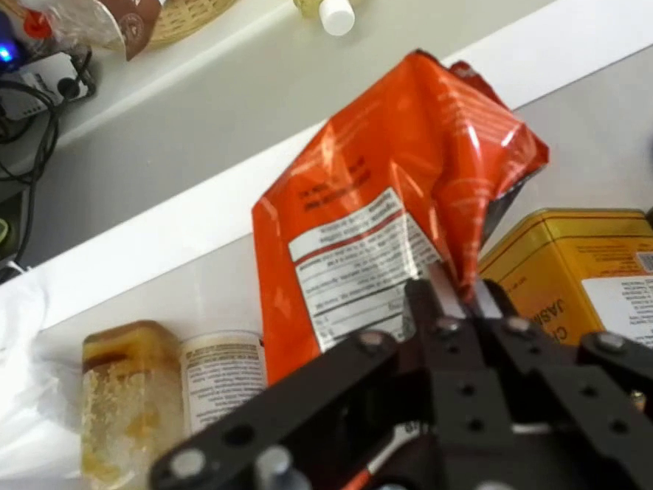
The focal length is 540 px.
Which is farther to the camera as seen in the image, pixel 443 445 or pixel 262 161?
pixel 262 161

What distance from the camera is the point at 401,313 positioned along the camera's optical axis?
0.161 meters

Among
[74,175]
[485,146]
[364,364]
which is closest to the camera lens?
[364,364]

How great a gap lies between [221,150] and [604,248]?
1.314 ft

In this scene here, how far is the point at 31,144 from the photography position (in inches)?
27.28

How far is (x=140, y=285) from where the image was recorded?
256mm

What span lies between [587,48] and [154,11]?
0.439m

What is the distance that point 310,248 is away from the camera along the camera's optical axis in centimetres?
17.8

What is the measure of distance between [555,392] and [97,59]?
28.83 inches

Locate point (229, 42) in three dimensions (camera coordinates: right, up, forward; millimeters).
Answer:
(-110, 229, 618)

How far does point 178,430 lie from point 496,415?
0.227m

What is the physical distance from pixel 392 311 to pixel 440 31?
0.414 metres

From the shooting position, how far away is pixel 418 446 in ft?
0.308

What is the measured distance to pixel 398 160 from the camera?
163mm

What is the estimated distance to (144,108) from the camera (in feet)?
2.122

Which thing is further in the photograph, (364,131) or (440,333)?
(364,131)

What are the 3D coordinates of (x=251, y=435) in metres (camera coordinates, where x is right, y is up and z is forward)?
(-0.013, -0.033, 0.093)

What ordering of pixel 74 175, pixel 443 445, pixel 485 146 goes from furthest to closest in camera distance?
pixel 74 175, pixel 485 146, pixel 443 445

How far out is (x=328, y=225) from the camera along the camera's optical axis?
6.91 inches

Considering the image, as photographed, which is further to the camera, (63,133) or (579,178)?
(63,133)

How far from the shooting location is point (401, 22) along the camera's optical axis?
526 mm

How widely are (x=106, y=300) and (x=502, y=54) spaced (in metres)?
0.207

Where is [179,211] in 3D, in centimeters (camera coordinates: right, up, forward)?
(-7.0, 1.6, 26.1)
